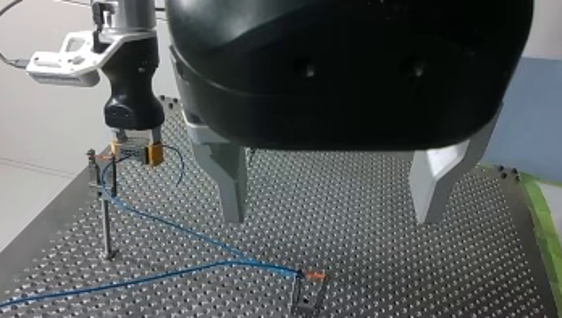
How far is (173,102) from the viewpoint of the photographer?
3.720 feet

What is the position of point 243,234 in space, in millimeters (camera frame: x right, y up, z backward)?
(-60, -120, -771)

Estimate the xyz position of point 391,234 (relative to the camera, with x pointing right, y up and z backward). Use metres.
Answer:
(0.187, -0.129, -0.823)

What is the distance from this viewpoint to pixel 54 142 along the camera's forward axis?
191.3 cm

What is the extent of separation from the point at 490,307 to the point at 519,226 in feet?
0.82

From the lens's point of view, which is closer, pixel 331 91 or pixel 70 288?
pixel 331 91

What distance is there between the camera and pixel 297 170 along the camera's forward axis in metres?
0.96

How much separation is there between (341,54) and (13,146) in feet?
7.06

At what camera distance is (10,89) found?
5.958ft

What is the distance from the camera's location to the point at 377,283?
719 mm

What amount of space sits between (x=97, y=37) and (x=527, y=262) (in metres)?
0.74

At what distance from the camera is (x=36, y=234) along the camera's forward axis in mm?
708

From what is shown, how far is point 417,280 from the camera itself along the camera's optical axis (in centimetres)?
73.7

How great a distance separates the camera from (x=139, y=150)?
2.298 ft

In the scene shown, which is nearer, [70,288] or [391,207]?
[70,288]

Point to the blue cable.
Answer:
[188, 233]

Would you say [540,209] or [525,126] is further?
[525,126]

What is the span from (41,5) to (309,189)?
122.4 cm
